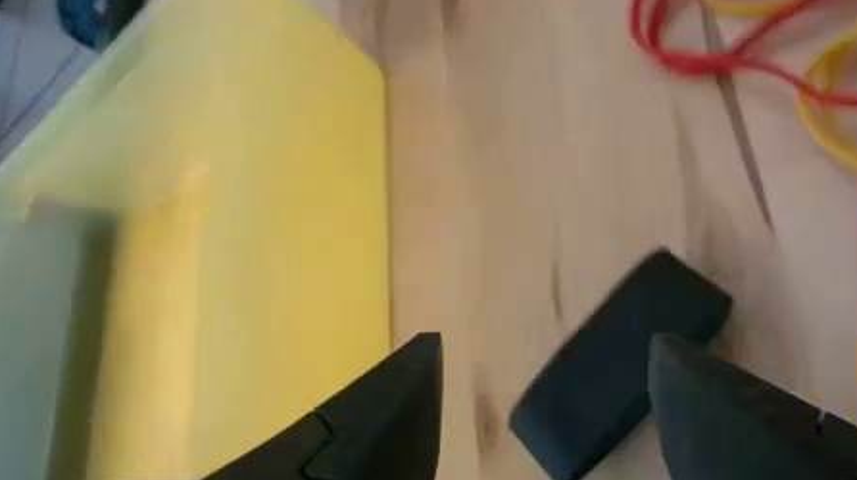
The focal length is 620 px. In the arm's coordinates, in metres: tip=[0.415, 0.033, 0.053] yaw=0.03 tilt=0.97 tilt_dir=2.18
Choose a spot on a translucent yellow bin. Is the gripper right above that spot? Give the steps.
Translucent yellow bin: at (171, 300)
Where the gripper would land: (631, 386)
Gap right in the image ≈ -0.244 m
Gap up in the image ≈ 0.073 m
Image right, in the arm's axes = (cos(yaw), sin(yaw)) = (cos(0.03), sin(0.03)) = (1.000, 0.030)
Image up, in the arm's axes = (-sin(yaw), cos(yaw)) = (-0.030, 1.000)
Move = gap right · image right + gap up · image up = -0.244 · (1.000, 0.030) + 0.073 · (-0.030, 1.000) = (-0.246, 0.066) m
Target = tip + move = (0.415, 0.033) + (-0.246, 0.066) = (0.169, 0.099) m
Distance to move = √((-0.246)² + 0.066²) = 0.255 m
Lined up (within 0.02 m)? 0.255 ≥ 0.02, so no
